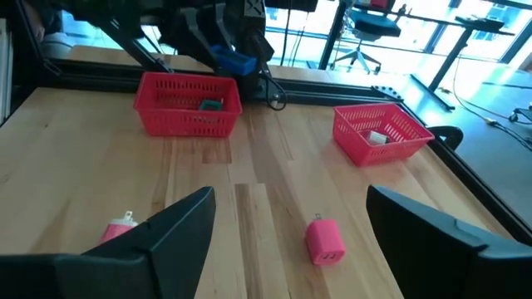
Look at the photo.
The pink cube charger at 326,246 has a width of 39 mm.
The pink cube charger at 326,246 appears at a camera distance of 292 mm.
